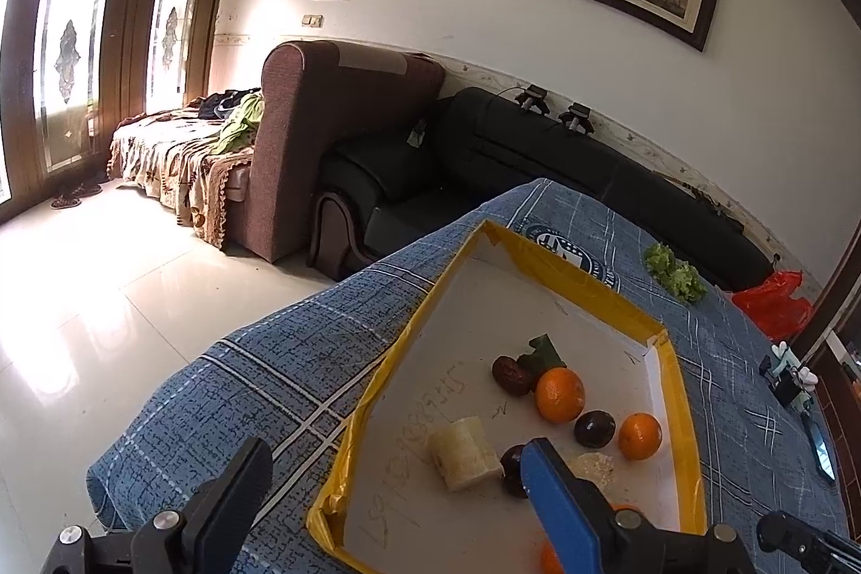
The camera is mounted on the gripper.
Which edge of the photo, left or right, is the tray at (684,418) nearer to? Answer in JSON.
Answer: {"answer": "right"}
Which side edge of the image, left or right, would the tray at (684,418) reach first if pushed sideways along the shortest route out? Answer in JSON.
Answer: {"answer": "right"}
